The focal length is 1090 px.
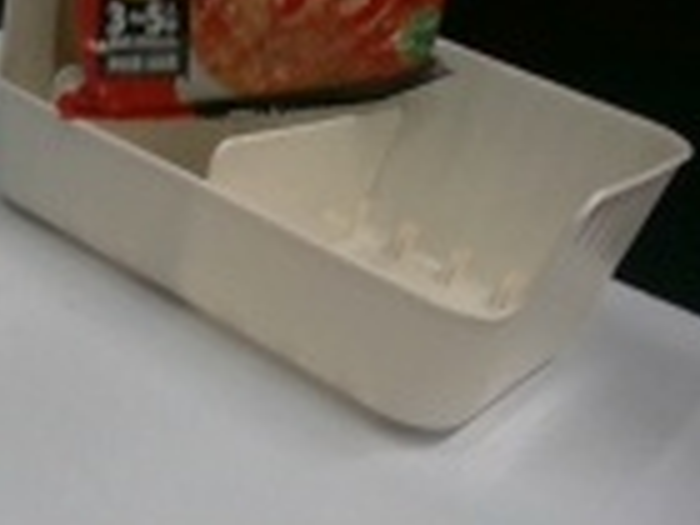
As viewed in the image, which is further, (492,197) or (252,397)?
(492,197)

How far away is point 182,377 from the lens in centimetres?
34.9

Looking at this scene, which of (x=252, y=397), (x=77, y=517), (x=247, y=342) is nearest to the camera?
(x=77, y=517)

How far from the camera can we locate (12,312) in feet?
1.157

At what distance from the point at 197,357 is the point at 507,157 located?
160 mm

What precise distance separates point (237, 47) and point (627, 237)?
15.5 centimetres

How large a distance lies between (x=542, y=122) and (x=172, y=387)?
0.189 metres

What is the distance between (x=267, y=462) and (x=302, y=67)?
0.543ft

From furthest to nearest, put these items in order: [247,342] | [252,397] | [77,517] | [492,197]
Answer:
[492,197], [247,342], [252,397], [77,517]

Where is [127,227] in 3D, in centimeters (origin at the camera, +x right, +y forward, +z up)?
(-8.1, 38.7, 1.3)

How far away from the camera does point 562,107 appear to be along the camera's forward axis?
440 mm

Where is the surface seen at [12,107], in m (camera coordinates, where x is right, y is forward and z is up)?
(-0.125, 0.396, 0.058)

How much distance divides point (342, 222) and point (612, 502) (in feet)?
0.549

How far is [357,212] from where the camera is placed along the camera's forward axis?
476 mm

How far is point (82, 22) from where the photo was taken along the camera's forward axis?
385 mm

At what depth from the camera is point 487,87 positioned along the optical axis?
453 mm

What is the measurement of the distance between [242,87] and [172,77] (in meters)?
0.028

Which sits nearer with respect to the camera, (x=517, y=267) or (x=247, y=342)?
(x=247, y=342)

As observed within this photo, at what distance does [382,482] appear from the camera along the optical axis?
332 mm

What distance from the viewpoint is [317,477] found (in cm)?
32.3

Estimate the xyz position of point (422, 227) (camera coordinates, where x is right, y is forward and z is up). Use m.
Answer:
(0.029, 0.477, 0.014)

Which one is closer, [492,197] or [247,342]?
[247,342]

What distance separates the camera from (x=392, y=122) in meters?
0.468
